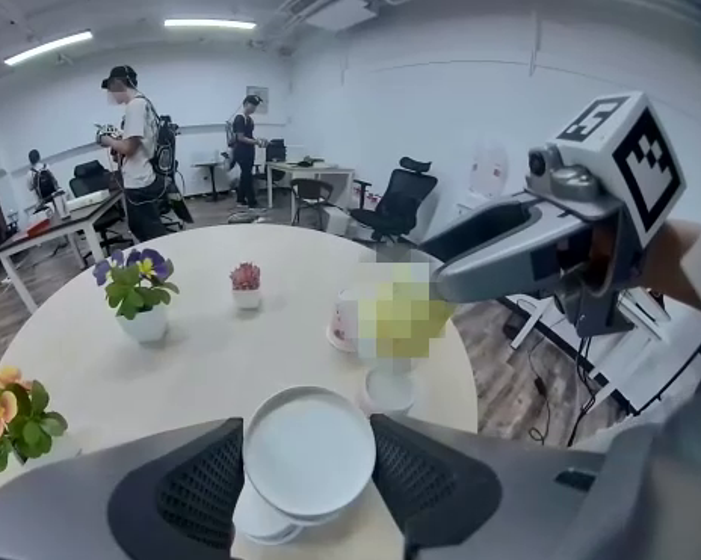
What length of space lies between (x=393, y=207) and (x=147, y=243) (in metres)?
2.14

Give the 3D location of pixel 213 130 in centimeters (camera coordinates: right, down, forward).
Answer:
(-238.2, -289.5, 342.6)

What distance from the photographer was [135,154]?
99.6 centimetres

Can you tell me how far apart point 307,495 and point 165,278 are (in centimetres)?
33.8

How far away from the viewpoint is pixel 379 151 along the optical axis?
9.267 feet

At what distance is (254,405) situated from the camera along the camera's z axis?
23.7 centimetres

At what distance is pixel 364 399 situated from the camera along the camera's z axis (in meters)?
0.20

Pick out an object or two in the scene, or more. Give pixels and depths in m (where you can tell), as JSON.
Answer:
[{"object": "white cup", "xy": [257, 521]}, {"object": "pale blue cup", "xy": [308, 452], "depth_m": 0.071}]

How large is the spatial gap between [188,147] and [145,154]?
325.3 cm

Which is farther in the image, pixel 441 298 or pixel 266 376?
pixel 266 376

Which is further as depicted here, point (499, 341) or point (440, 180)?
point (440, 180)

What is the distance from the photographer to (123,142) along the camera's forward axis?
89.2 centimetres

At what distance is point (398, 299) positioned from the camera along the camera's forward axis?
158 millimetres

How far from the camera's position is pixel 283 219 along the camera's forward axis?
315.1 centimetres

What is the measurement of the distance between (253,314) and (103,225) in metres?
2.80

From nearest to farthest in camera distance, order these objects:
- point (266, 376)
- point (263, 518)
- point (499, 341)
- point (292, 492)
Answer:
1. point (292, 492)
2. point (263, 518)
3. point (266, 376)
4. point (499, 341)

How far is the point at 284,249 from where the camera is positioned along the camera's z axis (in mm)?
625

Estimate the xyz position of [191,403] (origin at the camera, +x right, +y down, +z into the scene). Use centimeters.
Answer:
(-19.6, 15.4, 21.4)
